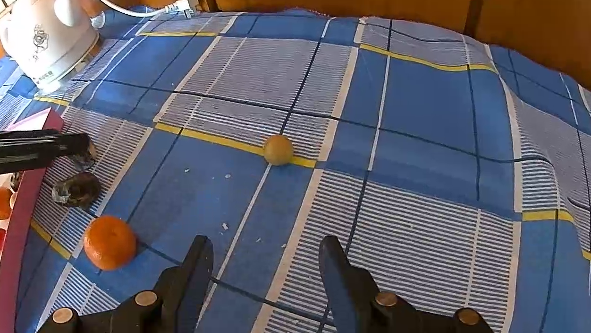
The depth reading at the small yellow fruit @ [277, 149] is 21.9 cm.
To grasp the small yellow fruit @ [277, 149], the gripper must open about 2.3 cm.
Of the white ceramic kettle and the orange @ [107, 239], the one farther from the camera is the white ceramic kettle.
